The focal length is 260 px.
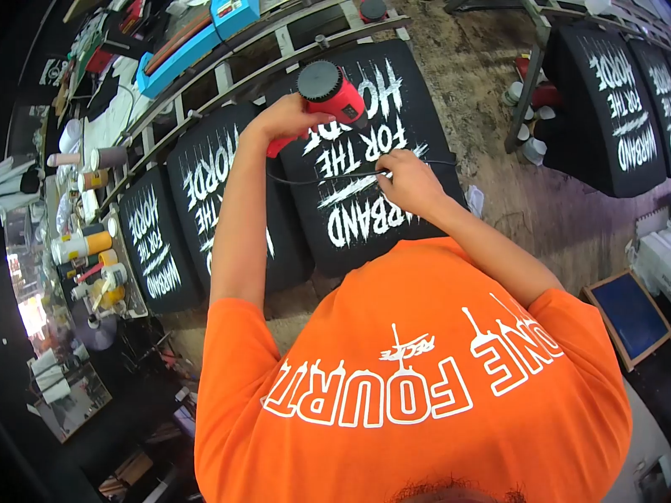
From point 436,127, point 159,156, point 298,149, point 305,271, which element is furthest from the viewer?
point 159,156

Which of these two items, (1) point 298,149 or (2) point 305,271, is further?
(2) point 305,271

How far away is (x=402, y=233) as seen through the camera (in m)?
0.61

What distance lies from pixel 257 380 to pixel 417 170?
1.166ft

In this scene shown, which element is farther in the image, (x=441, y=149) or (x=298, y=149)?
(x=298, y=149)

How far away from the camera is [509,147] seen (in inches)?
42.49

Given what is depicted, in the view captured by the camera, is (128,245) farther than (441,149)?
Yes

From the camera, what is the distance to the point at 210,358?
24.7 cm

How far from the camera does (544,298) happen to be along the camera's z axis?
26.1 cm

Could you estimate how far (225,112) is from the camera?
0.66m

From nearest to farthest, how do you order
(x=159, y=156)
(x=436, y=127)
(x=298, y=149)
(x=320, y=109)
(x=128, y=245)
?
(x=320, y=109)
(x=436, y=127)
(x=298, y=149)
(x=159, y=156)
(x=128, y=245)

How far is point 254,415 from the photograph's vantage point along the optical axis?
0.19 meters

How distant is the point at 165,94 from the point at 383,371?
42.32 inches

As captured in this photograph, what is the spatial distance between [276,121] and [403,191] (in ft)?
0.72

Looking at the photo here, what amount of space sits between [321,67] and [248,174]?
19.0 centimetres

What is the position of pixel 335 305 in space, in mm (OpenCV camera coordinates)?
(-1, 72, 340)

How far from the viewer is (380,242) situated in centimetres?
62.8

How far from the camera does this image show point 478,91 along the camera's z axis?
1.04m

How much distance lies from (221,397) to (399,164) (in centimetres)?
38.9

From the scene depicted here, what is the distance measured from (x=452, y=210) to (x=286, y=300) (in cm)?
154.2

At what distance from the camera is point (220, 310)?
28.9 centimetres

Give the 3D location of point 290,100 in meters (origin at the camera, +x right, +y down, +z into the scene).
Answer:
(-0.074, -0.233, 0.349)

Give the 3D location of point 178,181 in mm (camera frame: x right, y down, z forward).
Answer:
(-539, -233, 748)
